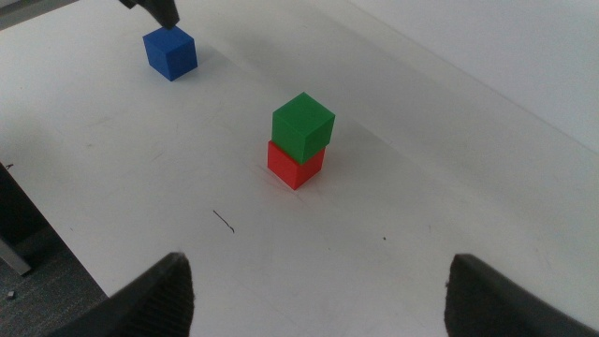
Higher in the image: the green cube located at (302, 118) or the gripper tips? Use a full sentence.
The green cube located at (302, 118) is higher in the image.
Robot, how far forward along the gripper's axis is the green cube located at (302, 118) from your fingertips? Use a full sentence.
The fingertips would draw level with the green cube located at (302, 118) after a forward move of 35 centimeters.
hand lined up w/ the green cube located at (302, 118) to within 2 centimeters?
No.
